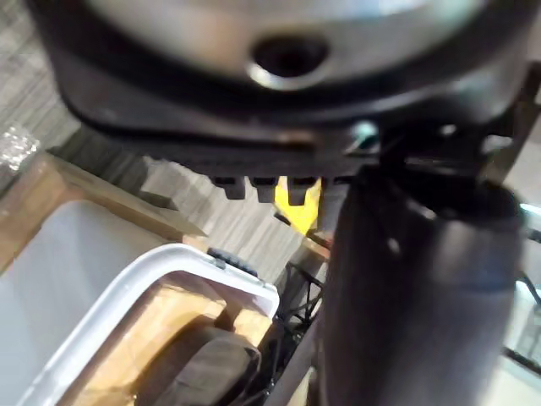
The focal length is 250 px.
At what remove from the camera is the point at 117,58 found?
41 mm

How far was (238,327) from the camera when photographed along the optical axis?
41.1 cm

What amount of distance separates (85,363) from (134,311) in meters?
0.08

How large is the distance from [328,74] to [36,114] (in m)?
0.81

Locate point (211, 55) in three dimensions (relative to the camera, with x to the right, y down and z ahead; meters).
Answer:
(-0.011, -0.026, 0.041)

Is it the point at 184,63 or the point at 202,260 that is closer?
the point at 184,63

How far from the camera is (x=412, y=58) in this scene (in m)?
0.04

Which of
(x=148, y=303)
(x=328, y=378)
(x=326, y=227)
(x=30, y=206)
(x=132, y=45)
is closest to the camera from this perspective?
(x=132, y=45)

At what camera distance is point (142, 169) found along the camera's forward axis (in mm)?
846

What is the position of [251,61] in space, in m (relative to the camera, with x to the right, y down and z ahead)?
(-0.005, -0.025, 0.042)

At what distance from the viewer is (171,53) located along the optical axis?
4.1 cm

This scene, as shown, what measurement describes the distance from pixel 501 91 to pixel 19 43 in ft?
2.63

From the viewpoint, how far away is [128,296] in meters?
0.29

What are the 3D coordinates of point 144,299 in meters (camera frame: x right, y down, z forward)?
(-0.163, 0.098, 0.301)

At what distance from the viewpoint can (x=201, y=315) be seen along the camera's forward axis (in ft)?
1.18

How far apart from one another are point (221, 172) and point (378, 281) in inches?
2.16

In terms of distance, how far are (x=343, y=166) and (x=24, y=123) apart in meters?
0.81

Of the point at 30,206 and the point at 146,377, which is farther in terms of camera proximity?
the point at 30,206

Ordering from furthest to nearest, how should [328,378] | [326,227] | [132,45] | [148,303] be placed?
[148,303] → [326,227] → [328,378] → [132,45]

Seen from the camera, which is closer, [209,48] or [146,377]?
[209,48]

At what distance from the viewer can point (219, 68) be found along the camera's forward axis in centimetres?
4.2

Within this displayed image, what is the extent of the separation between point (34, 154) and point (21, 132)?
0.05m

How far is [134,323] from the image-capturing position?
29.8cm
